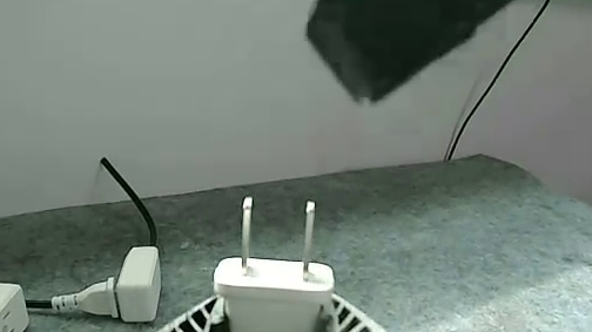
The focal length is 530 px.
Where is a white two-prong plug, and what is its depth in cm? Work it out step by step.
Location: (276, 299)
Endpoints: (229, 323), (332, 298)
Size in pixels = √((332 - 229)² + (323 - 298)²) = 106 px
True size ≈ 2.4 cm
Distance = focal length · true size / size in pixels = 530 · 2.4 / 106 = 12.0 cm
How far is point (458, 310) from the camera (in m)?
0.387
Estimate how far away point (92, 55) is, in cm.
40.3
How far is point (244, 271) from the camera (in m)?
0.115
